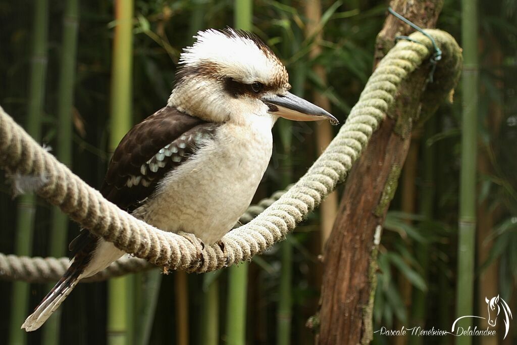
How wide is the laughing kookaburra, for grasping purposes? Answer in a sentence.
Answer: The real width of the laughing kookaburra is roughly 4.5 inches.
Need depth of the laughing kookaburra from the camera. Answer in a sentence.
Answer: Along the camera's viewing axis, the laughing kookaburra is 30.3 inches out.
